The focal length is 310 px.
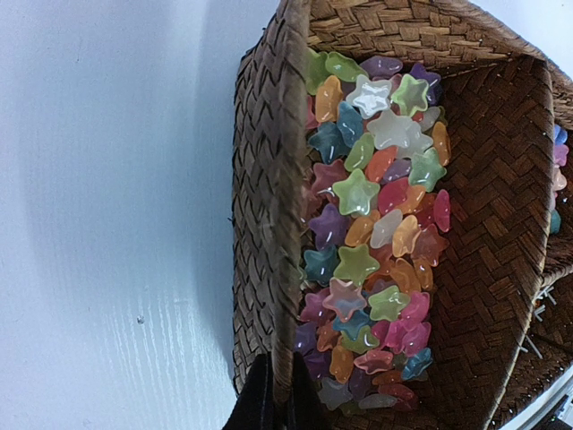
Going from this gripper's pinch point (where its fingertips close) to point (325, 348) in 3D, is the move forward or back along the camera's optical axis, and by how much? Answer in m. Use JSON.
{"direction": "forward", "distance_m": 0.049}

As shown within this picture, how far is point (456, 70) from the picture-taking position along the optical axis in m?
0.124

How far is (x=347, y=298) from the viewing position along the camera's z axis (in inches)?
5.40

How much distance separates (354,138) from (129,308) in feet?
0.421

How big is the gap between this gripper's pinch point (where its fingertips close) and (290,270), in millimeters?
53

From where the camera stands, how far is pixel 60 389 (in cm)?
11.7

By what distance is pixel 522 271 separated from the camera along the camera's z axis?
96mm

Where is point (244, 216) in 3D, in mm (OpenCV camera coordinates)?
(-12, 2, 107)

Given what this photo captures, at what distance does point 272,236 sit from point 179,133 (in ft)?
0.259

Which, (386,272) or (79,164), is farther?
(386,272)

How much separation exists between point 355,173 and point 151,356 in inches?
5.16

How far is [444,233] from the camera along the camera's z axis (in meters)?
0.139

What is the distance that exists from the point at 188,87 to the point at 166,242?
0.219 feet

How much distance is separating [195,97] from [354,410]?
178 mm

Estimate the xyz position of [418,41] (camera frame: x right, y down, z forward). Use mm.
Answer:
(56, -67, 100)

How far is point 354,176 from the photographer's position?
0.132 meters

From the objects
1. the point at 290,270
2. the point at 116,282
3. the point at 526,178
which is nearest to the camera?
the point at 290,270

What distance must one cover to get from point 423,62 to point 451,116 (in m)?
0.031

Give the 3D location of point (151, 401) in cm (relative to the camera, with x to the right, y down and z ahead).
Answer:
(-6.8, 10.4, 13.2)

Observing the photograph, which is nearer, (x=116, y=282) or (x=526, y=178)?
(x=526, y=178)

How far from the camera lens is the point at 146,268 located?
0.123 meters

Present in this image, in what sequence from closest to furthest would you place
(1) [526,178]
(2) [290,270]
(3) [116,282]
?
(2) [290,270], (1) [526,178], (3) [116,282]

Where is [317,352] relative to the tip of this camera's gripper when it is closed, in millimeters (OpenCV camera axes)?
(21, 20, 50)

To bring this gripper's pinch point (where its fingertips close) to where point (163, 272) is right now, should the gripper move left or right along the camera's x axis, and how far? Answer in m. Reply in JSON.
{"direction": "left", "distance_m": 0.050}

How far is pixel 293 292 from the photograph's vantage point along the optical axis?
0.060 m

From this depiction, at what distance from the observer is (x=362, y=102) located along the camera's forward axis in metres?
0.127

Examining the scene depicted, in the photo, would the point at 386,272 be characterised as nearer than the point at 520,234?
No
